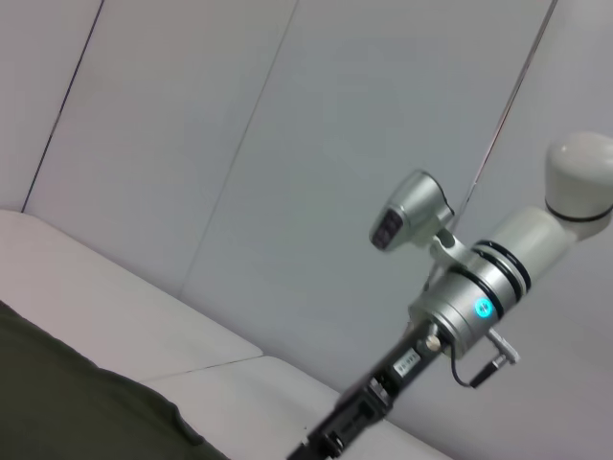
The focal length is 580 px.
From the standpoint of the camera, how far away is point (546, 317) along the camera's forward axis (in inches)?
30.85

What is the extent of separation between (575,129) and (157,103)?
67.4cm

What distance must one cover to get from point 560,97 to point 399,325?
1.269 feet

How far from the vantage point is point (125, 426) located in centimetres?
48.9

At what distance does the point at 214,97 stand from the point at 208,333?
1.323 ft

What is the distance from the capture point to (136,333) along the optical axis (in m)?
0.746

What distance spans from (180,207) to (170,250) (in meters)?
0.076

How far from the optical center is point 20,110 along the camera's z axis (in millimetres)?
1019

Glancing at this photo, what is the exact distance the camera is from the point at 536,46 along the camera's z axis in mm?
823

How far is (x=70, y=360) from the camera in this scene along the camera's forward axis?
564mm

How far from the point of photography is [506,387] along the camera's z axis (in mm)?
791

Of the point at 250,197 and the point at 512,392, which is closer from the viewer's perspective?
the point at 512,392

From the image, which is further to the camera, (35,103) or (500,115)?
(35,103)

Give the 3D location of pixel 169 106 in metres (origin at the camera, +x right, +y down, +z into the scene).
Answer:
(-0.229, -0.222, 1.028)

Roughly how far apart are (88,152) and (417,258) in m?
0.627

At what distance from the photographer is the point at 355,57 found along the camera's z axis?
918mm

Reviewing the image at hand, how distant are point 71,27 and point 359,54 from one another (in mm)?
521

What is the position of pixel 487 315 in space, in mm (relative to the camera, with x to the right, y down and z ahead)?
(165, 73, 516)

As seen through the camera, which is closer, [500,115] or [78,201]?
[500,115]

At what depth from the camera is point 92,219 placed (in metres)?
1.060

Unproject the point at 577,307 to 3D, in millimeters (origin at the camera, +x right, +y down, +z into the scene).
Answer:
(363, 97, 772)
